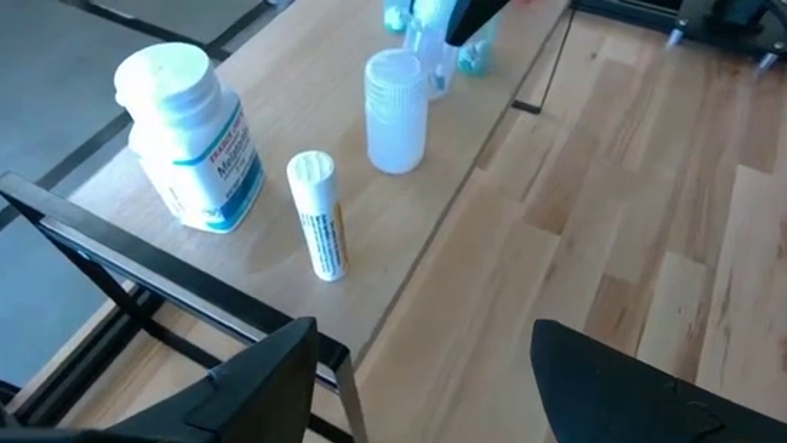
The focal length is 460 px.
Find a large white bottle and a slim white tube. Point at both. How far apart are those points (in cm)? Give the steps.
Large white bottle: pixel (189, 140), depth ≈ 19.4 cm
Slim white tube: pixel (316, 213), depth ≈ 18.3 cm
Difference in the image plane ≈ 6.4 cm
Depth difference = 19.4 - 18.3 = 1.1 cm
Total distance = √(difference in the image plane² + depth difference²) = √(6.4² + 1.1²) = 6.5 cm
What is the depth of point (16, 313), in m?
1.274
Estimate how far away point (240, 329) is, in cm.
19.6
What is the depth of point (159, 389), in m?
0.351
